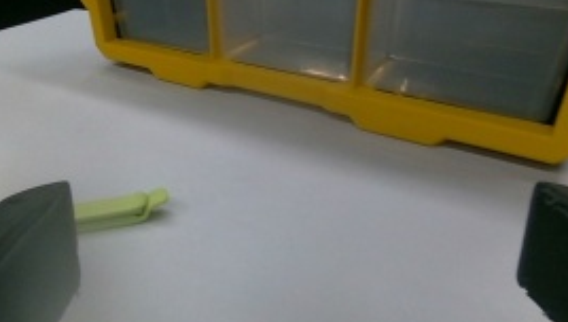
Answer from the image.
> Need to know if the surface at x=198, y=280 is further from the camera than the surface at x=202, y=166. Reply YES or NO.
NO.
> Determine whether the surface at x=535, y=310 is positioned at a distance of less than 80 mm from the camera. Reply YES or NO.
NO.
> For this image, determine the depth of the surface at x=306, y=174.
266 mm.
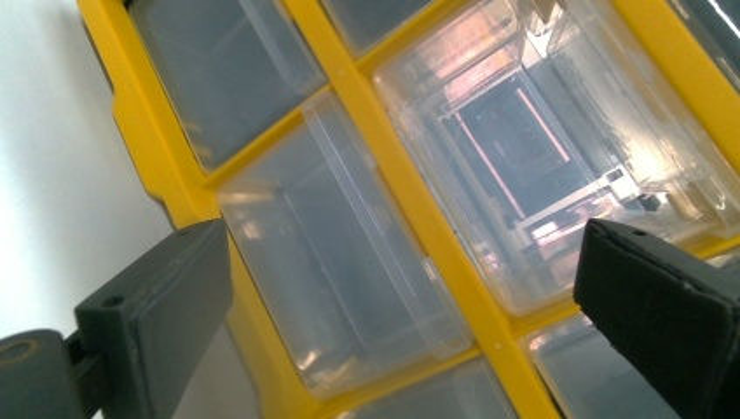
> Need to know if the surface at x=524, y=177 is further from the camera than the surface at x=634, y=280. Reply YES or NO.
YES.
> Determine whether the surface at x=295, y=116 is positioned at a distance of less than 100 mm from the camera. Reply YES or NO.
NO.
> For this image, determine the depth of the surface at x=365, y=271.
161 mm.
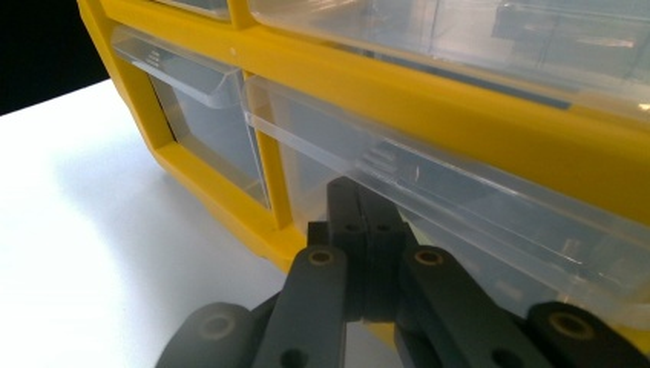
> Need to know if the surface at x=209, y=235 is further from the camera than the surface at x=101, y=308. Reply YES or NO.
YES.
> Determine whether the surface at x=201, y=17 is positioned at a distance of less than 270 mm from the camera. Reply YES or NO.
YES.
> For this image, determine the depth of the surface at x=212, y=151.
193 mm.
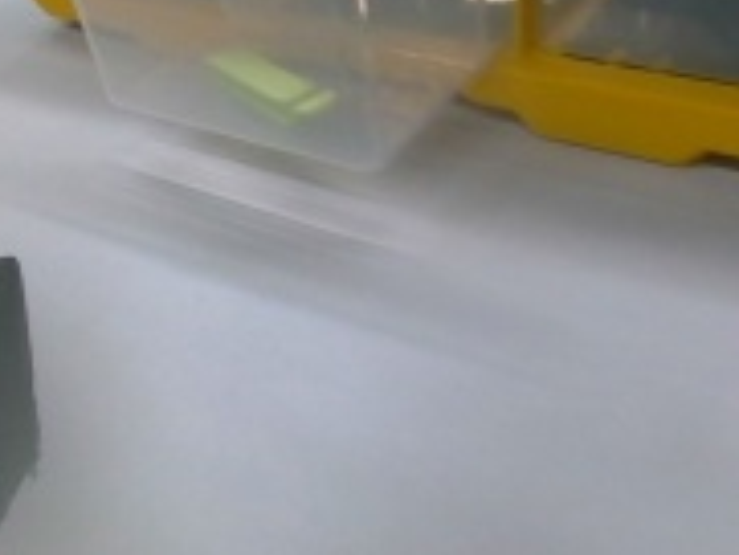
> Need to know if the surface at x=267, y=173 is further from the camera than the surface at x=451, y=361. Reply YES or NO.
YES.
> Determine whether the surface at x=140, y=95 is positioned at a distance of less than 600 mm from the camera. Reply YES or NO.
YES.
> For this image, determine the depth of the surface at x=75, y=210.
296 mm.
